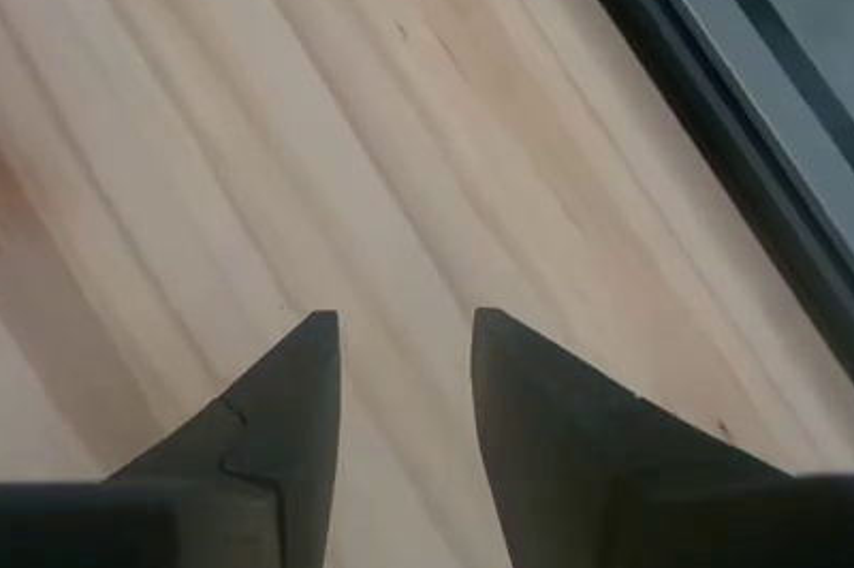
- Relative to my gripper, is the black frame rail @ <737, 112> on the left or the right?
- Right.
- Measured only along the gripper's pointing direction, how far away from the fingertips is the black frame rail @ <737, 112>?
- 7.6 inches.
